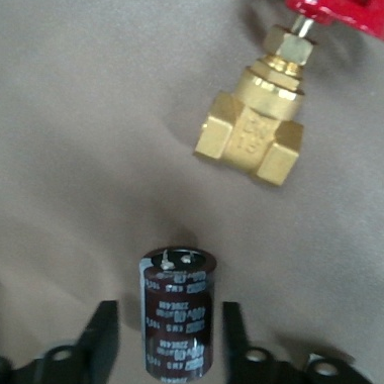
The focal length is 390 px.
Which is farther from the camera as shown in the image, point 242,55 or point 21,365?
point 21,365

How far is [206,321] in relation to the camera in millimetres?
145

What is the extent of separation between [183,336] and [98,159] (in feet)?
0.252

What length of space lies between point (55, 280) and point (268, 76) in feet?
0.409

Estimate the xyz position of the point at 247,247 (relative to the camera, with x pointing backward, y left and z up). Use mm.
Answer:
(-169, -24, -24)

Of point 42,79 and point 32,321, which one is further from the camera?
point 32,321

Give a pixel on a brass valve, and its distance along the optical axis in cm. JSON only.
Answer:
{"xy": [256, 133], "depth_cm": 13.4}

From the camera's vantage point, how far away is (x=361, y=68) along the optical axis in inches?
5.86

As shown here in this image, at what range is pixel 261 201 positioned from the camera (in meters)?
0.163

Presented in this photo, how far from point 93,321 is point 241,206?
0.073 meters

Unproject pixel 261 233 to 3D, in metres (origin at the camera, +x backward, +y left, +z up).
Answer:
(-0.167, -0.029, -0.018)

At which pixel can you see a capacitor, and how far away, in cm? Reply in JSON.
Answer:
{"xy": [177, 313], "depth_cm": 13.9}

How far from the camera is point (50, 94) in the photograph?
155mm

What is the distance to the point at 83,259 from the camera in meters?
0.172

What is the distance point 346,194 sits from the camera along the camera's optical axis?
0.530 feet

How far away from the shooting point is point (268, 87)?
126mm

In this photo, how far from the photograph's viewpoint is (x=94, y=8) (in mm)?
147

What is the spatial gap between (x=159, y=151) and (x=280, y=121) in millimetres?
52

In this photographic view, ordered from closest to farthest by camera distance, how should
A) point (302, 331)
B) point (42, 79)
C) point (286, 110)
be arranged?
1. point (286, 110)
2. point (42, 79)
3. point (302, 331)
